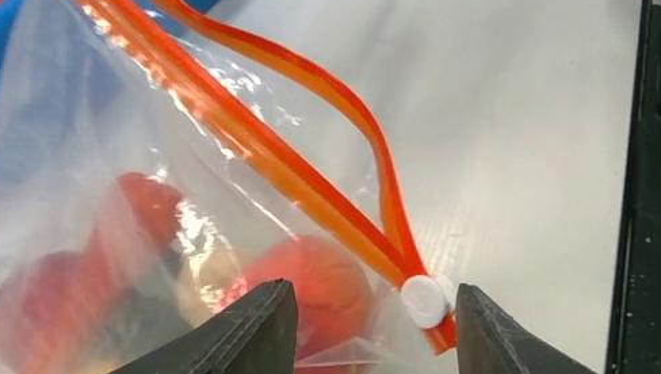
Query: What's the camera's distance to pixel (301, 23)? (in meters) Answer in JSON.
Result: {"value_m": 0.569}
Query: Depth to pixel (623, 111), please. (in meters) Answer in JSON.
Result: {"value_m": 0.430}
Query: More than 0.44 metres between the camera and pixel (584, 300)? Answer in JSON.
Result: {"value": false}
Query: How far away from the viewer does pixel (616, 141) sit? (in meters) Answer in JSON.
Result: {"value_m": 0.413}
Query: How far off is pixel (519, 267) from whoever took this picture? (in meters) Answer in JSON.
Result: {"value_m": 0.362}
